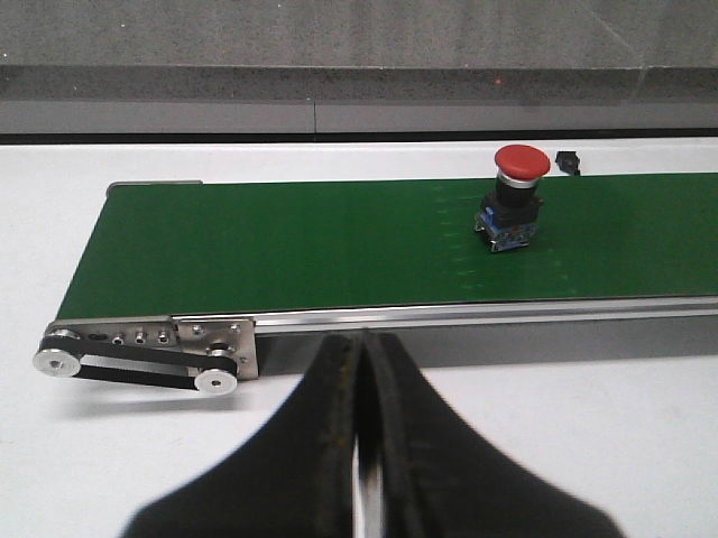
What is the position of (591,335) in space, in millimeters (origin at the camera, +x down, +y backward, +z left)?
(74, -449, -188)

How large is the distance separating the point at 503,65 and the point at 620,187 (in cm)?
20.7

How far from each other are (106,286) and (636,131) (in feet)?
2.05

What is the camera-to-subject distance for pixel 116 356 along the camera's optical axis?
34.9 cm

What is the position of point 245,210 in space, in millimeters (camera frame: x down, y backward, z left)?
(-28, -450, 94)

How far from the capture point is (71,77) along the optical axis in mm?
591

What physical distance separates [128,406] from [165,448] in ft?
0.15

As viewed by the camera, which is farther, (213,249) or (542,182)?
(542,182)

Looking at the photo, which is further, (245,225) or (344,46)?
(344,46)

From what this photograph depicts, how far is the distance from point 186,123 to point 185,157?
0.04 metres

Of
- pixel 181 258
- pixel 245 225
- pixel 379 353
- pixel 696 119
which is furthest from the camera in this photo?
pixel 696 119

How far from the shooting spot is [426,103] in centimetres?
63.9

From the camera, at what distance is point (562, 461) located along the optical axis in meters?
0.37

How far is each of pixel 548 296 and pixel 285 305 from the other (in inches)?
7.18

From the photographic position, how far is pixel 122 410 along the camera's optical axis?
0.39 m

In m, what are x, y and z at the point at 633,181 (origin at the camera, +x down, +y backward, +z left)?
(-0.056, -0.489, -0.241)

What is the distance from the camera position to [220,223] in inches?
17.19

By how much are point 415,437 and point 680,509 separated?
359mm

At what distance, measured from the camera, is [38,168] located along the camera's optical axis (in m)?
0.60

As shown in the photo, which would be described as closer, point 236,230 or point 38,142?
point 236,230

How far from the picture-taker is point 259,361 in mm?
418

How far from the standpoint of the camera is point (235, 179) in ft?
1.97

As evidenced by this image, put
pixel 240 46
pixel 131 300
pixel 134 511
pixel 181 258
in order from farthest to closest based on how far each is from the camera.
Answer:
pixel 240 46
pixel 181 258
pixel 131 300
pixel 134 511
